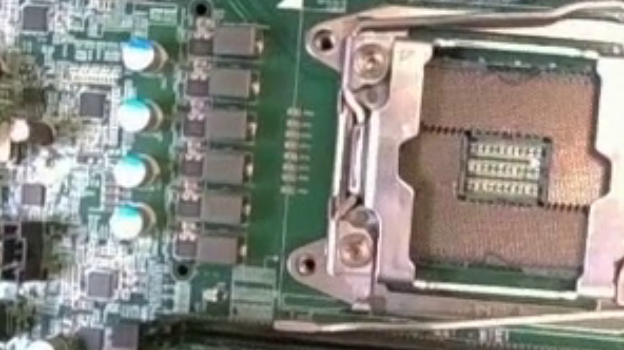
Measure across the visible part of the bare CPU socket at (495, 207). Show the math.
Real size ≈ 7.4 cm
Opposite edges: (495, 15), (495, 315)
Size in the image = 315 - 15 = 300 px
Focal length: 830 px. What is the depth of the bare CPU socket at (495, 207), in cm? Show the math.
Distance from the camera = focal length · real size / size in the image = 830 · 7.4 / 300 = 20.5 cm
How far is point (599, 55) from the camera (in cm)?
19.9
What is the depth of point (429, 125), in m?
0.205
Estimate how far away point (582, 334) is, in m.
0.207
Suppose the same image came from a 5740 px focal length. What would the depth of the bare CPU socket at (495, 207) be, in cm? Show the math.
Distance from the camera = focal length · real size / size in the image = 5740 · 7.4 / 300 = 141.6 cm
